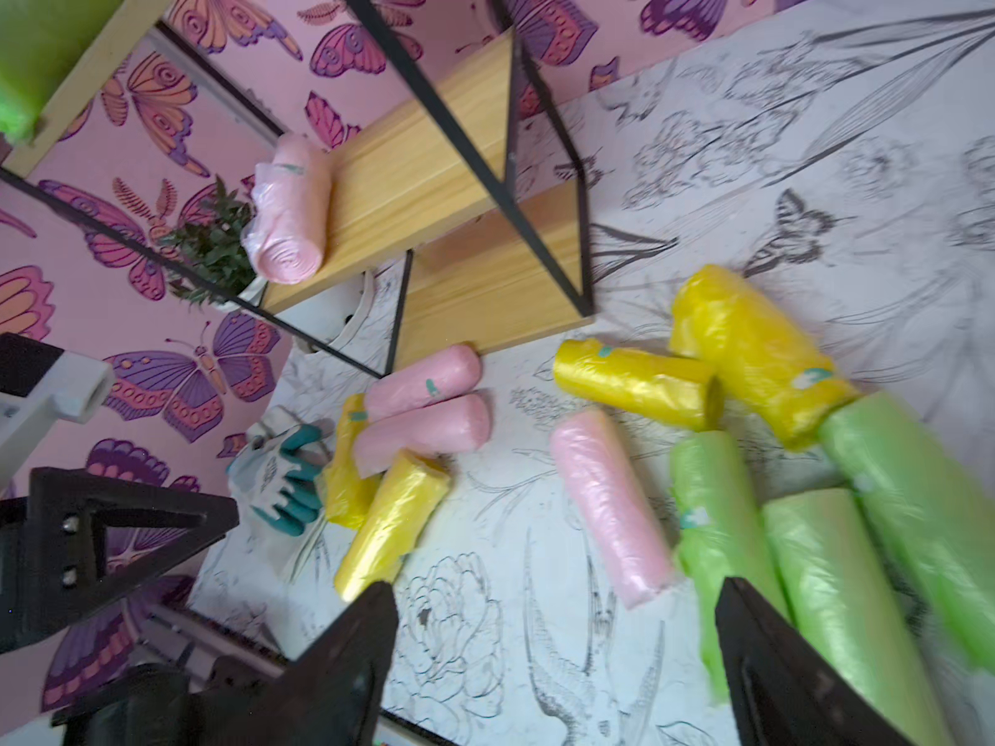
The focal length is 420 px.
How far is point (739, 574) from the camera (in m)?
0.250
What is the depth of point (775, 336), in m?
0.287
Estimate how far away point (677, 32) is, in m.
0.538
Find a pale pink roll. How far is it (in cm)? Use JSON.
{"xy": [592, 459], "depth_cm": 32.4}
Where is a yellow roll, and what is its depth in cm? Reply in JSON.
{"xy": [658, 386], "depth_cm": 31.7}
